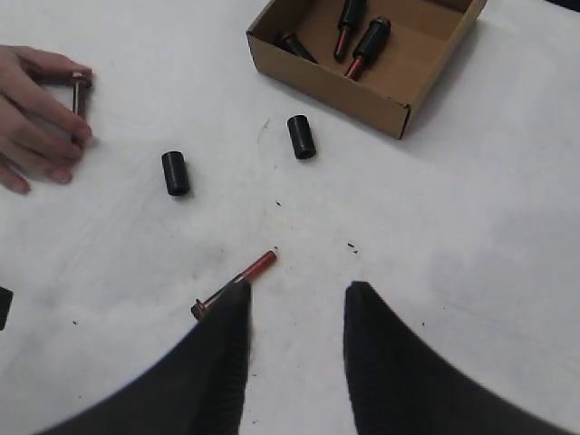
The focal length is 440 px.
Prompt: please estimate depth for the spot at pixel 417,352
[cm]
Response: 8.2

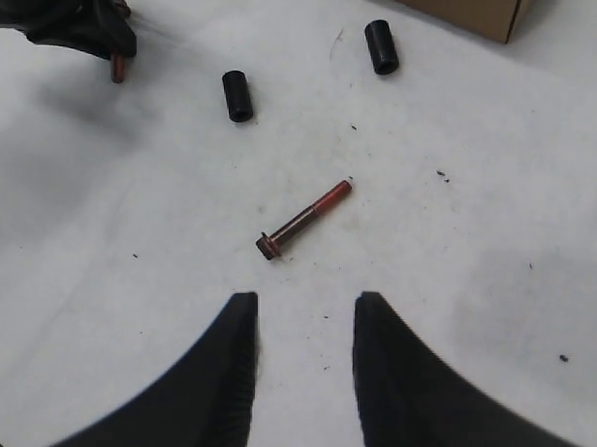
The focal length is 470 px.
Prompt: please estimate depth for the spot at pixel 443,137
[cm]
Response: 32.3

